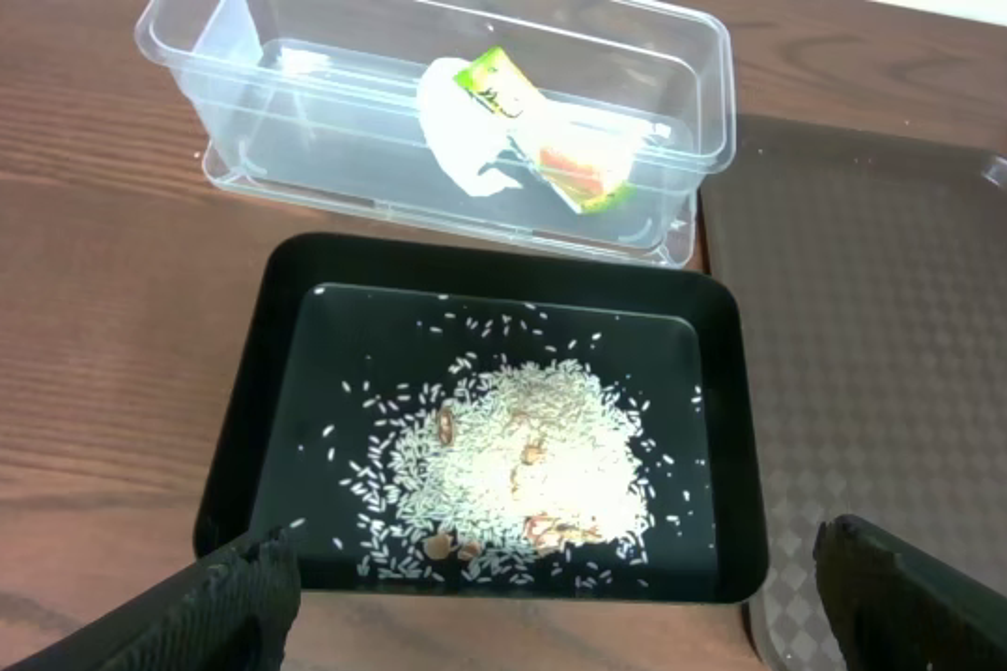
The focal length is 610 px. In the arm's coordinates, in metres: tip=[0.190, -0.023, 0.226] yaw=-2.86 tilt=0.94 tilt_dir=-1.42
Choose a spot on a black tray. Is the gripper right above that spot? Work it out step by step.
Black tray: at (357, 292)
Spot straight below the gripper: (463, 617)
Gap right in the picture ≈ -0.077 m
Gap up in the picture ≈ 0.180 m
Picture right, in the arm's axes = (cos(yaw), sin(yaw)) = (cos(-2.86), sin(-2.86)) = (-0.961, -0.278)
Picture up, in the arm's axes = (-sin(yaw), cos(yaw)) = (0.278, -0.961)
Move = gap right × picture right + gap up × picture up = -0.077 × (-0.961, -0.278) + 0.180 × (0.278, -0.961) = (0.124, -0.152) m
Target = tip + move = (0.190, -0.023) + (0.124, -0.152) = (0.314, -0.175) m
Length of the move = √(0.124² + (-0.152)²) = 0.196 m
Lined up (within 0.02 m)? 0.196 ≥ 0.02, so no
